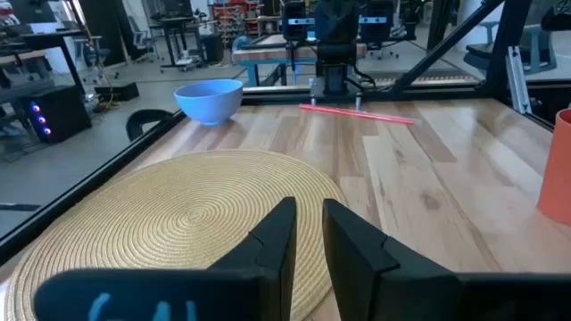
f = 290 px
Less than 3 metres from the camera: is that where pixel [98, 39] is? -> No
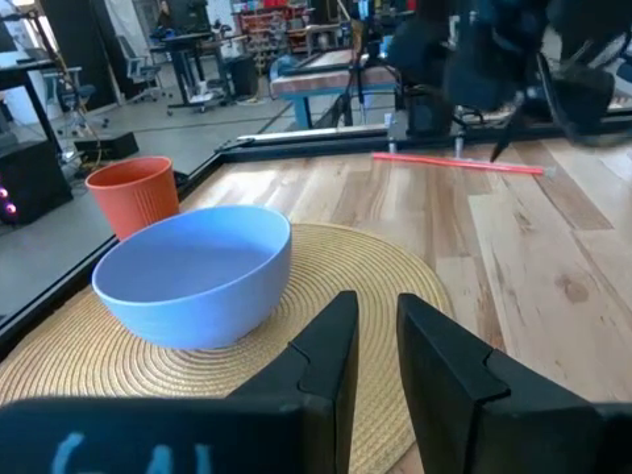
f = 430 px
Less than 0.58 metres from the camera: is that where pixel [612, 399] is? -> Yes
